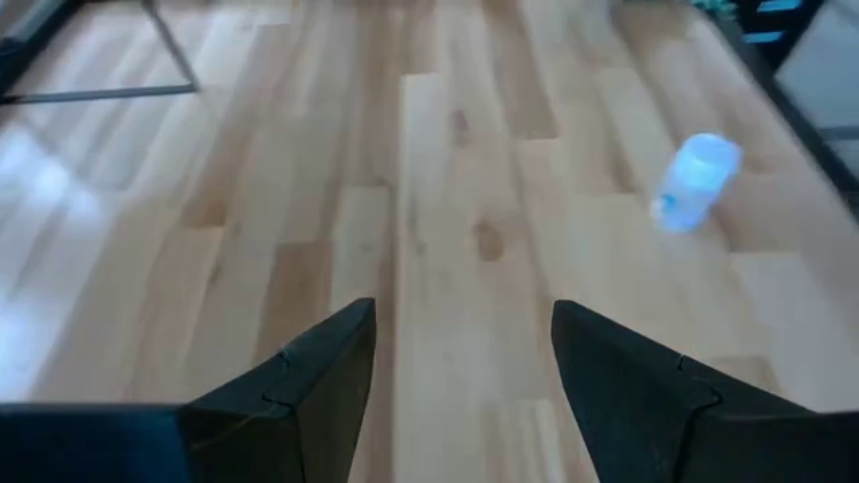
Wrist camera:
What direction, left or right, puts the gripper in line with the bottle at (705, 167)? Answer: right
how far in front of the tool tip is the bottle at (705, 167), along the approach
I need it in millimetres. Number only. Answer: 156
